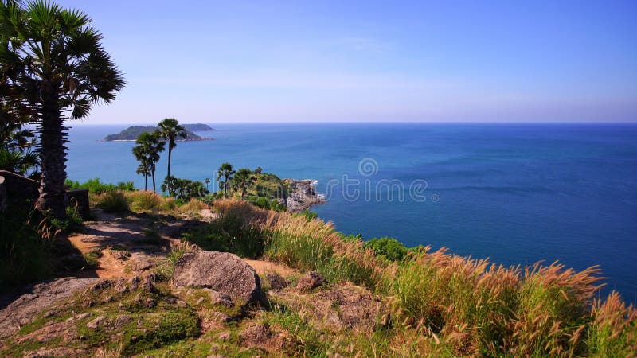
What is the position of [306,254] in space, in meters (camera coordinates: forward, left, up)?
(7.59, 0.28, -1.73)

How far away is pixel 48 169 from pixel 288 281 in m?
8.72

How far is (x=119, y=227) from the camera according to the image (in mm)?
10773

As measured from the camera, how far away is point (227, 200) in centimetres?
1441

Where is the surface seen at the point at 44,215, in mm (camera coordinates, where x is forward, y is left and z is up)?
(9305, 7732, -1021)

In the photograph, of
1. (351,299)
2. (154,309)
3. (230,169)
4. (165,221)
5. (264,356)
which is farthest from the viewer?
(230,169)

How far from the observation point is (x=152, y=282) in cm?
495

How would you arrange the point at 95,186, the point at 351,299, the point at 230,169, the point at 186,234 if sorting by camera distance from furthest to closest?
the point at 230,169 > the point at 95,186 > the point at 186,234 > the point at 351,299

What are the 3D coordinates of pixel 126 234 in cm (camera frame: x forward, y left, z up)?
(997, 581, -167)

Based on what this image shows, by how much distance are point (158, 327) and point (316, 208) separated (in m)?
68.7

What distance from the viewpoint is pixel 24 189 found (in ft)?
33.5

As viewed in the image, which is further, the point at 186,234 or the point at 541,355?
the point at 186,234

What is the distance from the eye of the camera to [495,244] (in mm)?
53625

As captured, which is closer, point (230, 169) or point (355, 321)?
point (355, 321)

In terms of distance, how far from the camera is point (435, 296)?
15.5ft

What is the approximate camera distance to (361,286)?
6.00 m

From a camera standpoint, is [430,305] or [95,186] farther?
[95,186]

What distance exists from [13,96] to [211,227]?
695 cm

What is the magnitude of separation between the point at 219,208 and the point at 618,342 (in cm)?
1223

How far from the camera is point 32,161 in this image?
12898 mm

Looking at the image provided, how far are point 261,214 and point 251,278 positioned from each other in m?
5.54

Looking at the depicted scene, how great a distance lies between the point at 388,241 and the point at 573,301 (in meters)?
15.1

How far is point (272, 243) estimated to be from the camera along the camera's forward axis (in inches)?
334
